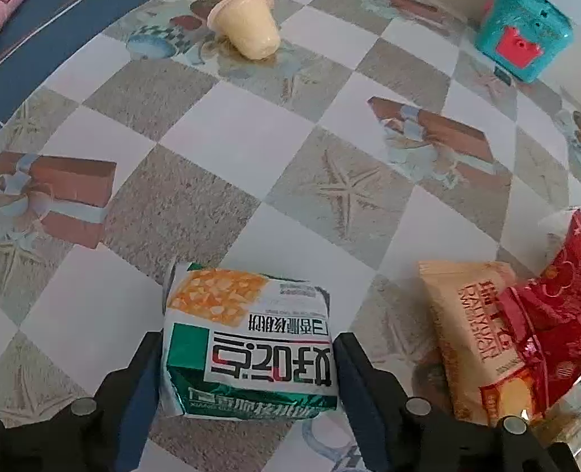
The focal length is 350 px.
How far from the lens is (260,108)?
0.194m

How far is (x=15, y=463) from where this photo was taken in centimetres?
4.9

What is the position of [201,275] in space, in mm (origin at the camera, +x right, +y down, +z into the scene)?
(-32, 14, 122)

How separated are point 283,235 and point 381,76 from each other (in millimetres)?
143

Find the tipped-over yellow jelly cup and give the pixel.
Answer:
(245,22)

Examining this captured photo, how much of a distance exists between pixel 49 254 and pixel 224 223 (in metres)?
0.092

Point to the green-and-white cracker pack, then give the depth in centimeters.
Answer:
(248, 342), 10.8 centimeters

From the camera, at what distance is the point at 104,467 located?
0.055 meters

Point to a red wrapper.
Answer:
(555, 314)

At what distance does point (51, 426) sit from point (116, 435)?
0.053ft

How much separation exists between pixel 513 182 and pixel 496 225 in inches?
1.83

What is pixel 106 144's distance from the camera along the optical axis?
0.561 ft

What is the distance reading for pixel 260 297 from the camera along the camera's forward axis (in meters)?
0.120

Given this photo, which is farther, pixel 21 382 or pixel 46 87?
pixel 46 87

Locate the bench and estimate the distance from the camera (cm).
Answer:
[192, 201], 16.6 cm

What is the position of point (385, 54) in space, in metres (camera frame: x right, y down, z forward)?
(0.076, -0.138, 0.234)

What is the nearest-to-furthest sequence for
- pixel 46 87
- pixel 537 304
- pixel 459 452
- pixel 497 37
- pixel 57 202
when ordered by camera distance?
1. pixel 459 452
2. pixel 537 304
3. pixel 57 202
4. pixel 46 87
5. pixel 497 37

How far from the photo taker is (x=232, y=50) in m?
0.211

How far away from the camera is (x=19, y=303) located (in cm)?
13.2

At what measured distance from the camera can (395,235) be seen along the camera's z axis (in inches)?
6.96

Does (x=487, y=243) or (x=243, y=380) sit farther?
(x=487, y=243)
